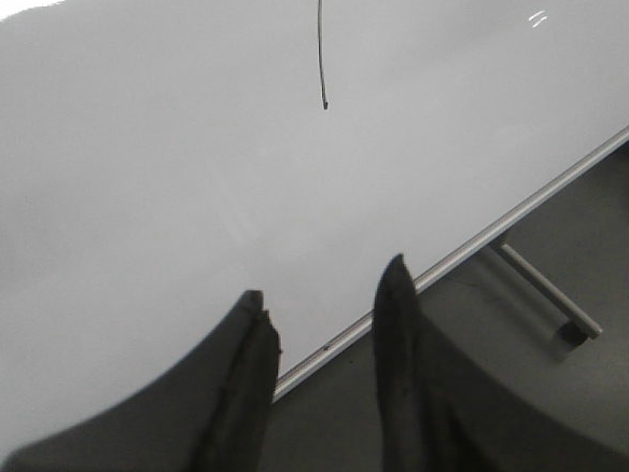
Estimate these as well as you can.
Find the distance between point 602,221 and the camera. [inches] 56.9 in
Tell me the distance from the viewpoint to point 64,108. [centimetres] 31.8 cm
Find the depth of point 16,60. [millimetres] 298 mm
